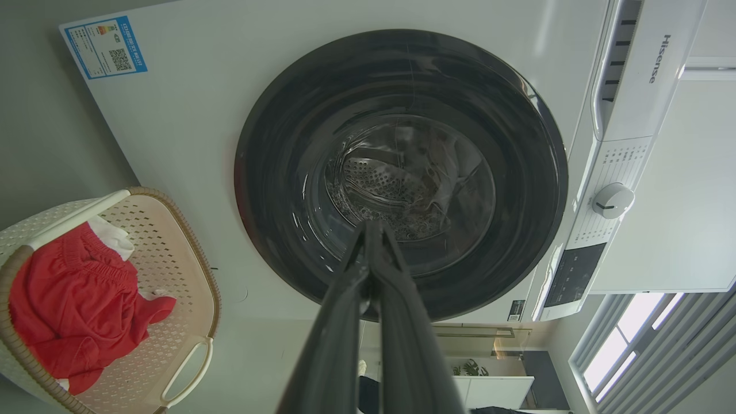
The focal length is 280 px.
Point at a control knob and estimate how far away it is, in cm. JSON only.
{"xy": [613, 199], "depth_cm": 41.9}
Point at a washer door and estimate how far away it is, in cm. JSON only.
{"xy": [403, 172], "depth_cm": 46.6}
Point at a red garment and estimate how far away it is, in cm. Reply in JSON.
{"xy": [75, 305], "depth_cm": 34.2}
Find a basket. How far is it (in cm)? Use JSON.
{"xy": [166, 241], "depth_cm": 43.9}
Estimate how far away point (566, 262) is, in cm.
51.8
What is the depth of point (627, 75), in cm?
33.7
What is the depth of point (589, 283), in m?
0.56
